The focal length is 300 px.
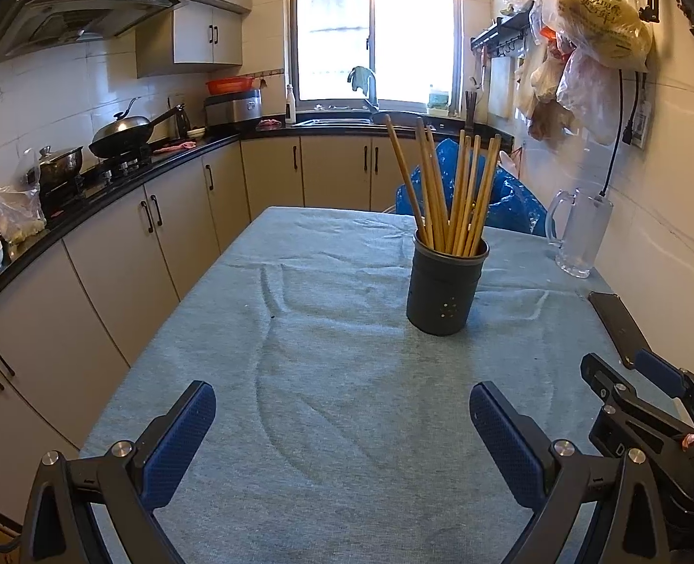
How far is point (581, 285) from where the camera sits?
0.414 meters

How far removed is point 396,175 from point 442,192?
47.81 inches

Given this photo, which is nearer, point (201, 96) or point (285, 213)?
point (285, 213)

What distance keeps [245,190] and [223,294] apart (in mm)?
1427

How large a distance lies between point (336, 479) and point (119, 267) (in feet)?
3.275

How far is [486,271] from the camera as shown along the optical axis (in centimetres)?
43.2

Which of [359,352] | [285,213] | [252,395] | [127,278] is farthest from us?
[127,278]

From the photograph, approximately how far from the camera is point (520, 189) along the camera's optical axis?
73.0 centimetres

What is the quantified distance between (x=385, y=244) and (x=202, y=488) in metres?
0.427

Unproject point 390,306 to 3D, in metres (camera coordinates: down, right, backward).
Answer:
(0.030, 0.053, -0.364)

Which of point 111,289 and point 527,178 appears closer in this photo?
point 111,289

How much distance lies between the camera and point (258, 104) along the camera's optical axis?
1.429 meters

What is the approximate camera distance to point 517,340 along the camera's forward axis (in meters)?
0.316

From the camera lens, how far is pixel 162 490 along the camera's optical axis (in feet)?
0.192

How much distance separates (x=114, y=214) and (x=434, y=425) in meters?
1.046

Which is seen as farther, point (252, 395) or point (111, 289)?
point (111, 289)

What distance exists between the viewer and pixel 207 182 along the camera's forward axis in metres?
1.259

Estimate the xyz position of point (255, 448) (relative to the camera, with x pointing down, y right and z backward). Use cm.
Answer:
(13.7, -7.6, -21.2)

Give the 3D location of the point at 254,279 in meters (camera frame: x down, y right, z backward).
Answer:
(-0.004, -0.128, -0.406)

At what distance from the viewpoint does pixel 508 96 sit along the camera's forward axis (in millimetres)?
1149

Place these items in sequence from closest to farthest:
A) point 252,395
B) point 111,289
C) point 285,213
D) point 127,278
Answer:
point 252,395, point 285,213, point 111,289, point 127,278

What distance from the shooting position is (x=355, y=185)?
4.967 feet

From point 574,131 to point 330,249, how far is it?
34.16 inches
